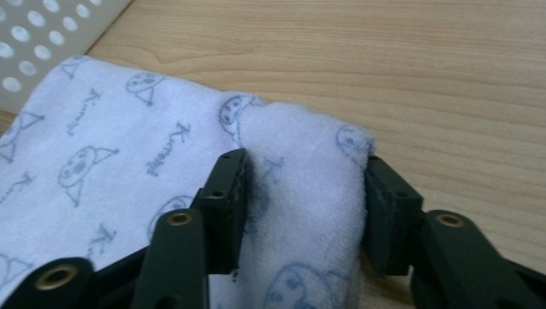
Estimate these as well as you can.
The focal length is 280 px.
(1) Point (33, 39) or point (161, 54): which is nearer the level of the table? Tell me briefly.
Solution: Of point (33, 39) and point (161, 54), point (161, 54) is lower.
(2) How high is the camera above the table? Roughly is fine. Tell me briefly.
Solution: The lens's height over the table is 4 inches.
